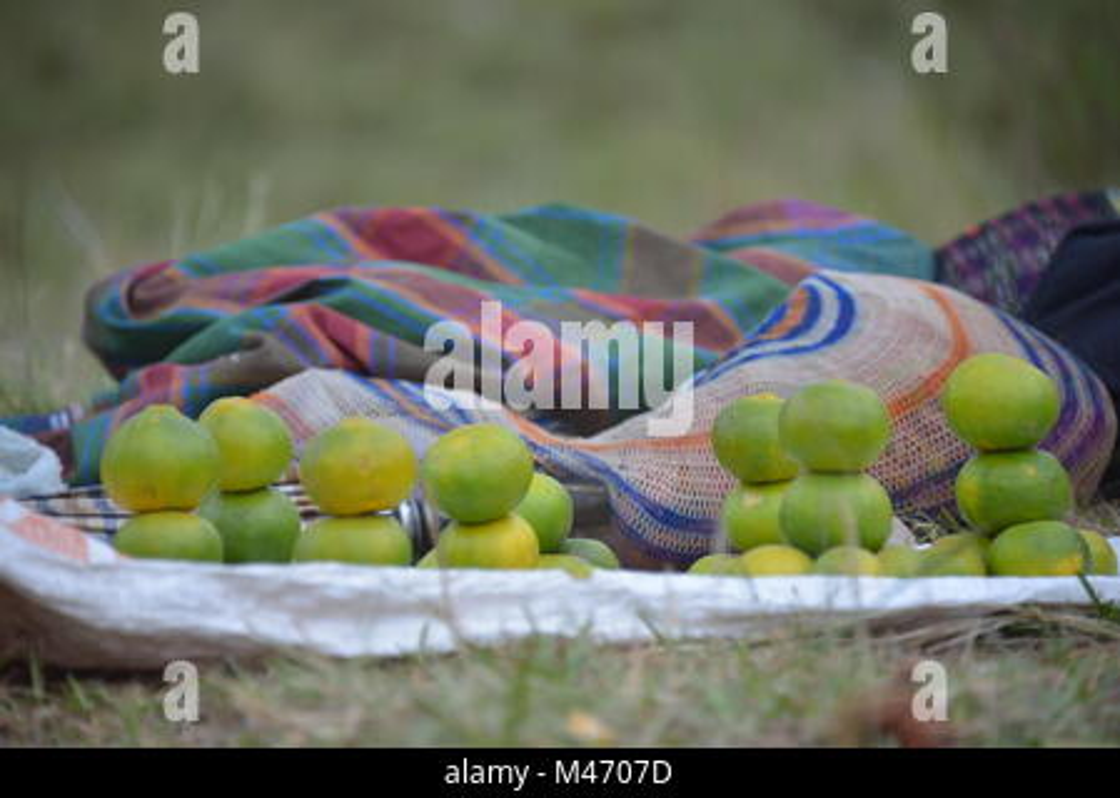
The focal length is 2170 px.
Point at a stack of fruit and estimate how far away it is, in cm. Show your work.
Pixel: (1016, 472)
Edges: (979, 355), (1051, 574)
Apparent span = √((1051 - 979)² + (574 - 355)²) = 231 px
Actual span ≈ 13.8 cm
Depth = focal length · actual span / apparent span = 2170 · 13.8 / 231 = 129.6 cm
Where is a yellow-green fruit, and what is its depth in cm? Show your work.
Pixel: (160, 462)
Edges: (101, 472), (215, 452)
Apparent span = √((215 - 101)² + (472 - 452)²) = 116 px
Actual span ≈ 6.6 cm
Depth = focal length · actual span / apparent span = 2170 · 6.6 / 116 = 123.5 cm
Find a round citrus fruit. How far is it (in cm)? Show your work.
Pixel: (355, 542)
Edges: (298, 542), (410, 542)
Apparent span = 410 - 298 = 112 px
Actual span ≈ 6.6 cm
Depth = focal length · actual span / apparent span = 2170 · 6.6 / 112 = 127.9 cm
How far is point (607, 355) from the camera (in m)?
1.84
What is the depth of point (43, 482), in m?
1.65
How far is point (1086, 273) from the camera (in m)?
1.81
